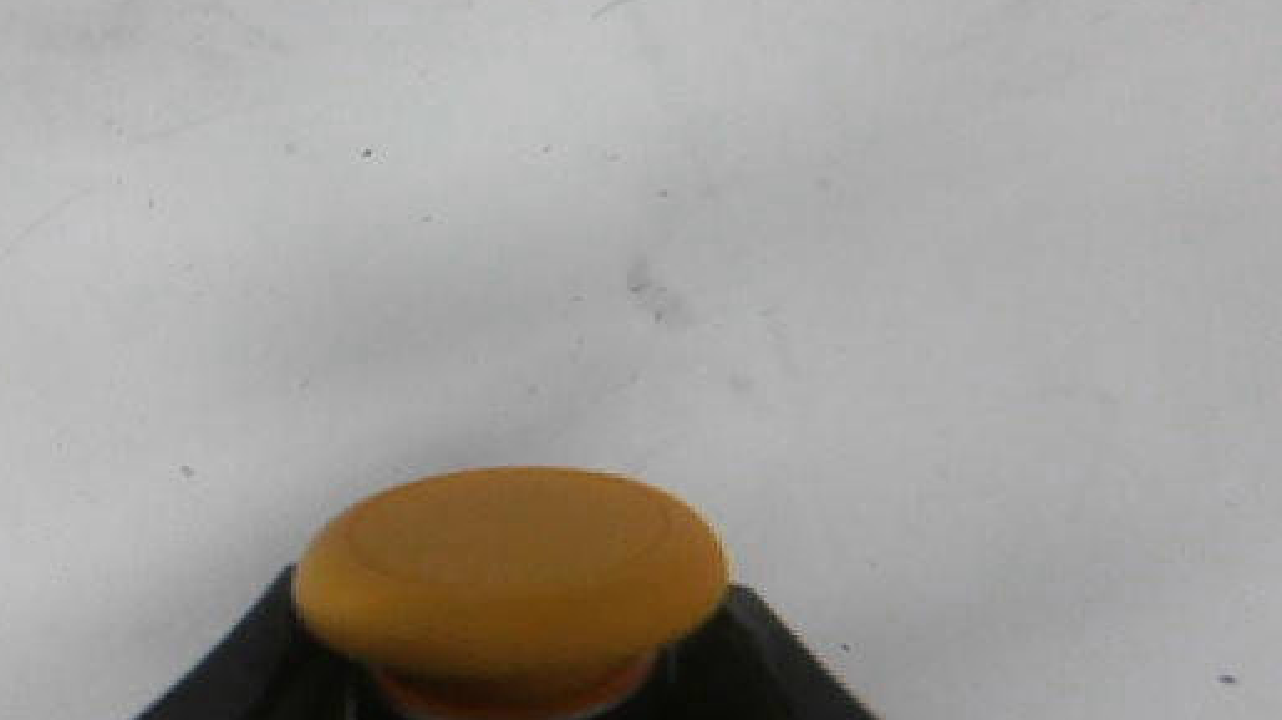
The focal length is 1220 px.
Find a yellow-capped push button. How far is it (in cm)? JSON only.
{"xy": [504, 594], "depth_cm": 10.3}
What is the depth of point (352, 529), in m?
0.116
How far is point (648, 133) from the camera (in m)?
0.229
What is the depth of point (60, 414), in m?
0.222
